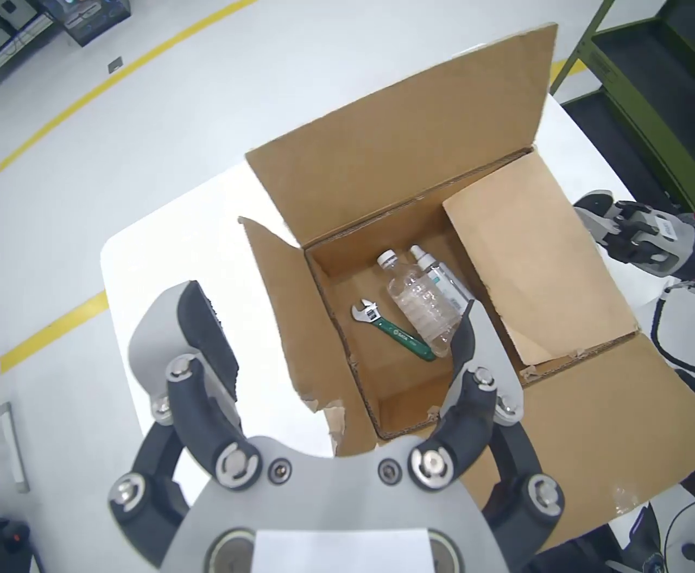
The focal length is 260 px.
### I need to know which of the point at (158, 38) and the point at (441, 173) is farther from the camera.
The point at (158, 38)

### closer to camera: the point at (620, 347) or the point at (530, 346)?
The point at (620, 347)

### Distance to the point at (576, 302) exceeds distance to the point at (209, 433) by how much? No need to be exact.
About 202 mm

